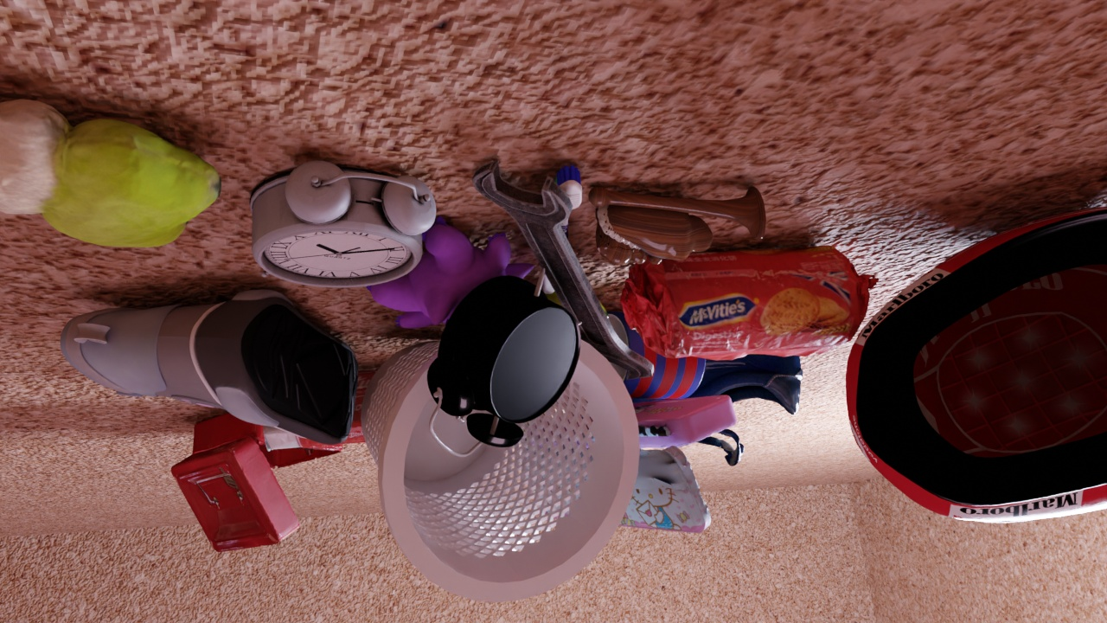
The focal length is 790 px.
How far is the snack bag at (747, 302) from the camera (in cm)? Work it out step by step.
Endpoints: (620, 295), (876, 281)
Physical size ≈ 18.5 cm
Apparent size = √((876 − 620)² + (295 − 281)²) = 256 px
Depth = focal length × physical size ÷ apparent size = 790 × 18.5 ÷ 256 = 57.1 cm
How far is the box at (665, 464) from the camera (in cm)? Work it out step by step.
Endpoints: (681, 398), (681, 531)
Physical size ≈ 11.4 cm
Apparent size = 531 − 398 = 133 px
Depth = focal length × physical size ÷ apparent size = 790 × 11.4 ÷ 133 = 67.7 cm
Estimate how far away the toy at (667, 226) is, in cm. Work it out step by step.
Endpoints: (597, 226), (765, 226)
Physical size ≈ 9.9 cm
Apparent size = 765 − 597 = 168 px
Depth = focal length × physical size ÷ apparent size = 790 × 9.9 ÷ 168 = 46.6 cm
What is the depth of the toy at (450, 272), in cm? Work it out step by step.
Endpoints: (403, 328), (502, 233)
Physical size ≈ 9.0 cm
Apparent size = √((502 − 403)² + (328 − 233)²) = 137 px
Depth = focal length × physical size ÷ apparent size = 790 × 9.0 ÷ 137 = 51.9 cm
